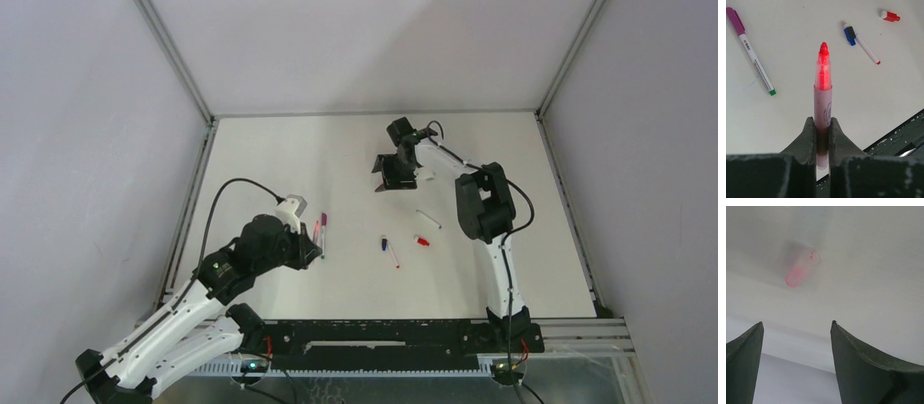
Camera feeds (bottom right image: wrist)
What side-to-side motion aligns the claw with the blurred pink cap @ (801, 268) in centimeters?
0.3 cm right
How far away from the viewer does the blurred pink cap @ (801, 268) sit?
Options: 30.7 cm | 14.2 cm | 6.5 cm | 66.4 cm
14.2 cm
